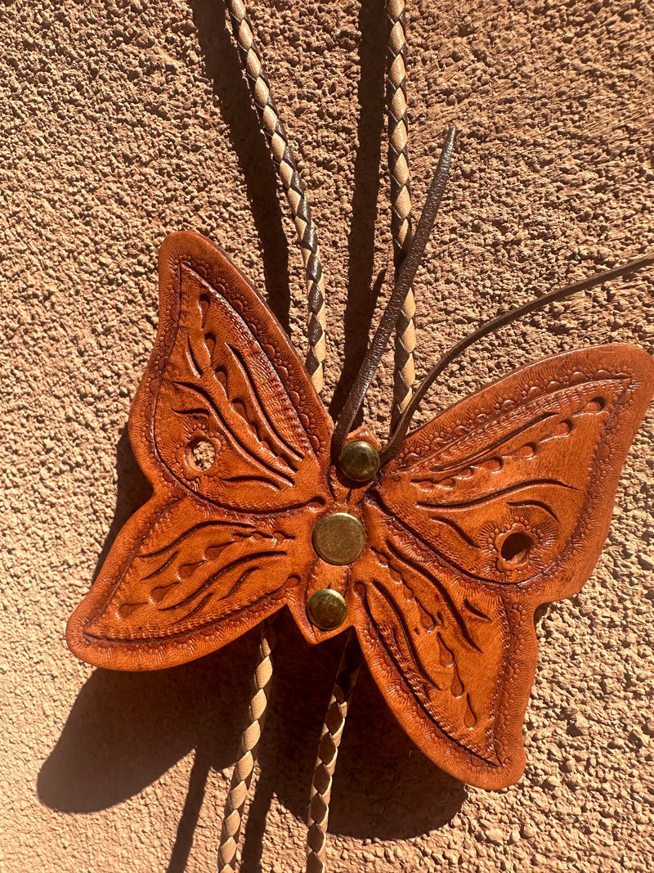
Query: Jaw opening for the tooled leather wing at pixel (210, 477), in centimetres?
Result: 3.6 cm
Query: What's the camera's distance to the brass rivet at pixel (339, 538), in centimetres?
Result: 12.8 cm
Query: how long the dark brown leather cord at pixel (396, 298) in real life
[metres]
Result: 0.062 m
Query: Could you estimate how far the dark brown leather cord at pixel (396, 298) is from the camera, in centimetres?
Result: 12.6 cm
